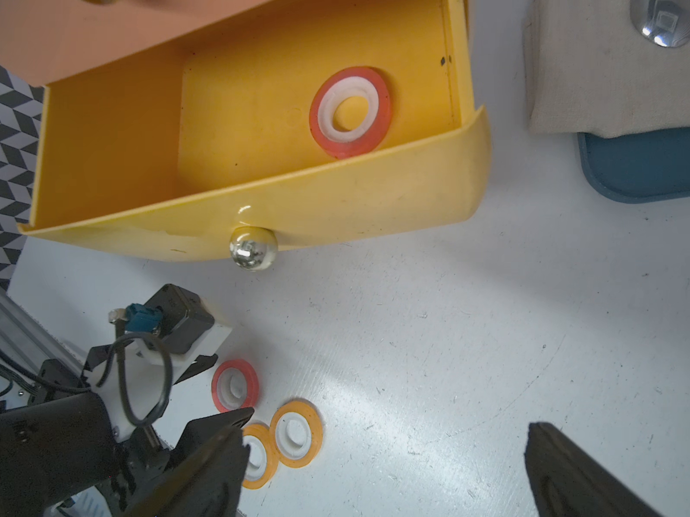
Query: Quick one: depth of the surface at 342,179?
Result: 10.2 cm
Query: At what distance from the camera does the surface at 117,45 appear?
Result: 13.8 cm
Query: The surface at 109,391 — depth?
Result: 19.0 cm
